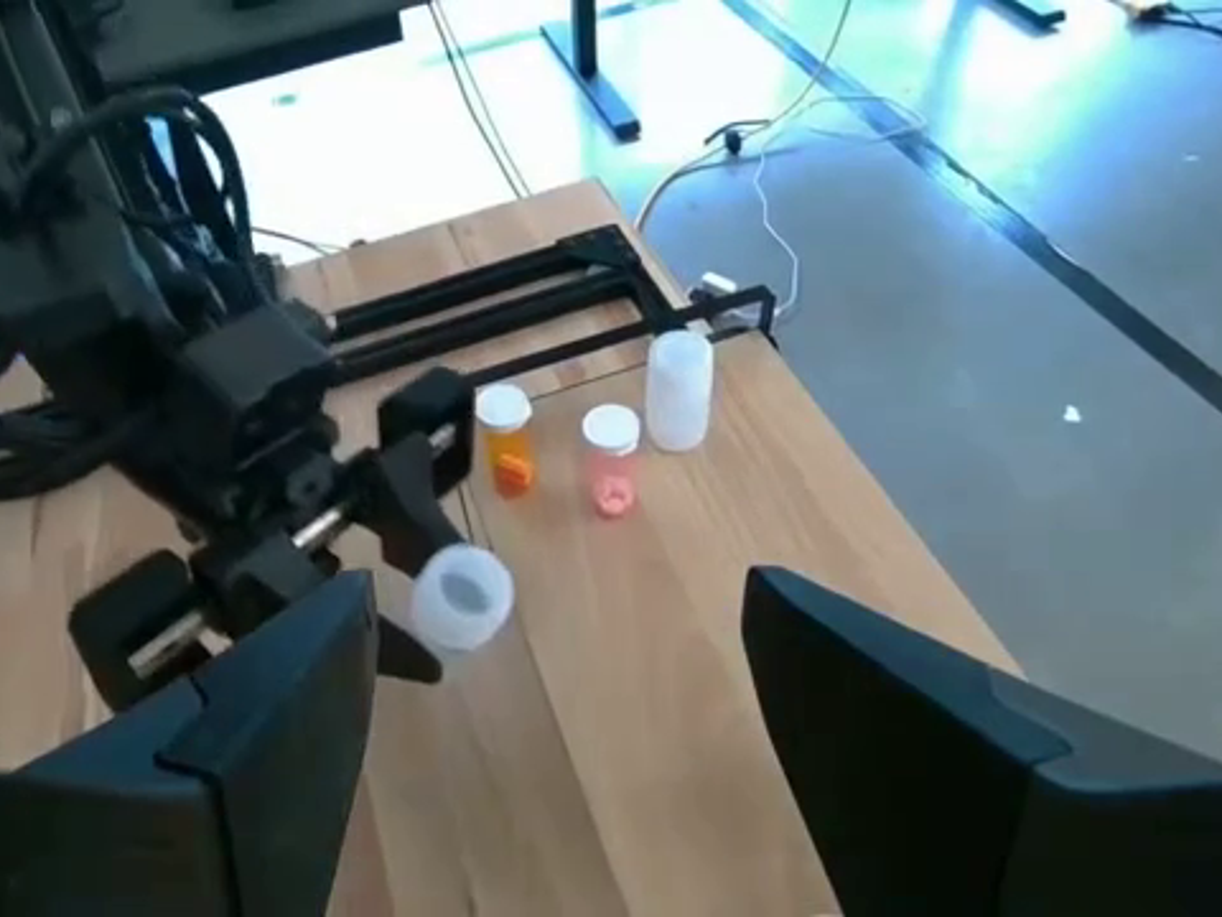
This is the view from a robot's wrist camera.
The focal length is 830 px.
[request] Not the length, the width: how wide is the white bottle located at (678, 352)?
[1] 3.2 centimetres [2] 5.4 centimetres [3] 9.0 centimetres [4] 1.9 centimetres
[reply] [1] 3.2 centimetres
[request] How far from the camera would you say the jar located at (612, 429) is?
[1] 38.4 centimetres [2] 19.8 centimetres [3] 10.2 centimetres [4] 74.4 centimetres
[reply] [1] 38.4 centimetres
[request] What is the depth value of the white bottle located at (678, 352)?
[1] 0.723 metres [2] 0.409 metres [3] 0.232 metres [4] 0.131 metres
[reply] [2] 0.409 metres
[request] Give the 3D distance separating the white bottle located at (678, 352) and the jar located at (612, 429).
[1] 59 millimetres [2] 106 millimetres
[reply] [1] 59 millimetres
